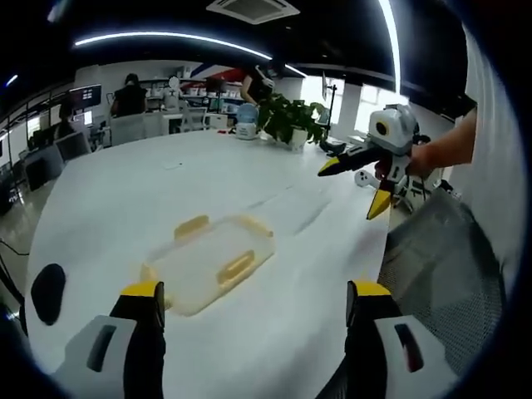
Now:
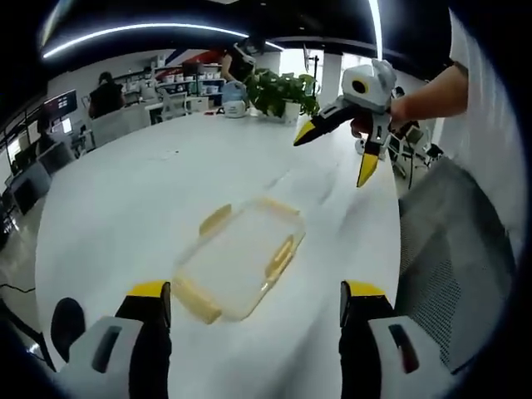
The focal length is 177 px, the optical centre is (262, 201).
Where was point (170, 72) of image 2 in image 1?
[195, 85]
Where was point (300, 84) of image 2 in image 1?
[309, 112]
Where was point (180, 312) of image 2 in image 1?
hidden
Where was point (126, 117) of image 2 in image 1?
[145, 122]
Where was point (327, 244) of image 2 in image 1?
[292, 267]
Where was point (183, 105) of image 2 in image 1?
[201, 119]
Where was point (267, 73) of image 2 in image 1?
[279, 98]
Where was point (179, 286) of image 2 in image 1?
[145, 273]
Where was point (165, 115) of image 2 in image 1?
[184, 126]
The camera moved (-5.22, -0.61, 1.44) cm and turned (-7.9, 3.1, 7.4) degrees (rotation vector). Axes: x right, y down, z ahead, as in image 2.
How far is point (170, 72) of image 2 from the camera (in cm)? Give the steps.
Match in image 1: (195, 85)
Lens distortion: too large to triangulate
Depth: about 349.7 cm
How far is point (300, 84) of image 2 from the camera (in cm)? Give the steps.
Match in image 1: (309, 112)
Lens distortion: too large to triangulate
Depth: about 68.0 cm
